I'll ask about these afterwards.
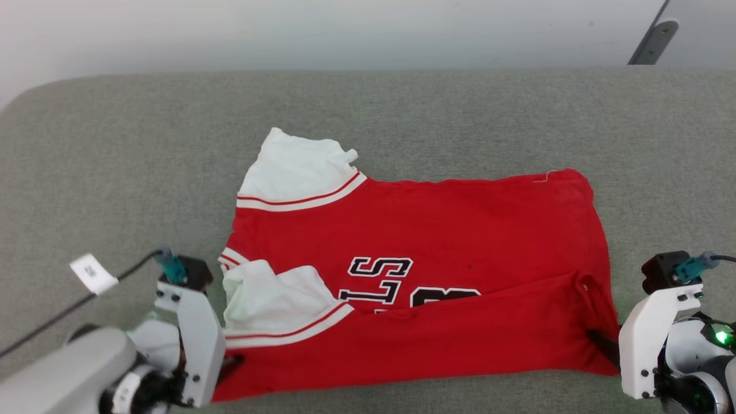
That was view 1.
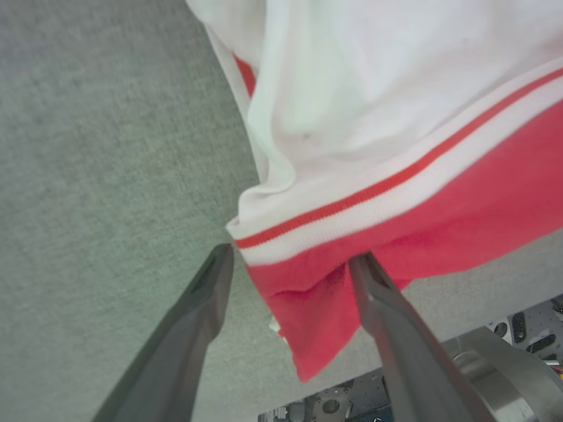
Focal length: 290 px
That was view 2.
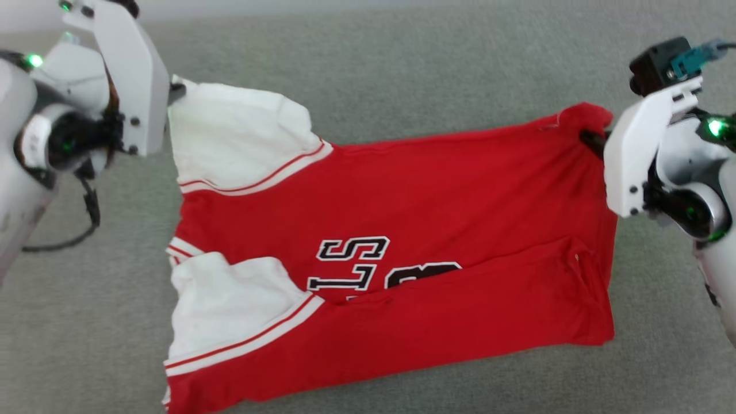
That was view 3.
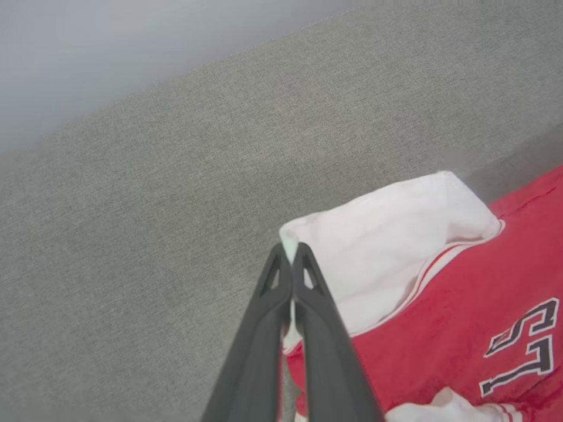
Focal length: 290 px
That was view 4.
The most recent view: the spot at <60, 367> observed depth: 0.213 m
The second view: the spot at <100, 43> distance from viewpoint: 0.082 m
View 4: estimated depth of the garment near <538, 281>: 0.210 m
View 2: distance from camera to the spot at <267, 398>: 0.149 m
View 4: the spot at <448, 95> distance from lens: 0.242 m
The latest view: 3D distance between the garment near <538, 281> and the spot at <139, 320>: 0.303 m
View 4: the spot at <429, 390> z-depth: 0.195 m
